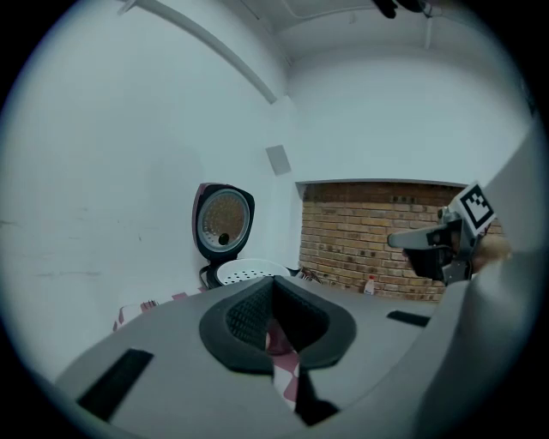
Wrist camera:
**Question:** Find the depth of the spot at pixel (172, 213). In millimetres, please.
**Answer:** 429

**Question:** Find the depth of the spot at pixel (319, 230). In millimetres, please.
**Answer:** 1009

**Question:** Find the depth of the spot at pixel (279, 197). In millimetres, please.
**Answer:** 982

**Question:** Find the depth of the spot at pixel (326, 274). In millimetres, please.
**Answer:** 950

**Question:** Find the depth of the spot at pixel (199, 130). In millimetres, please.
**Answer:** 477

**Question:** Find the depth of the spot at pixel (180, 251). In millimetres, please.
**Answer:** 456

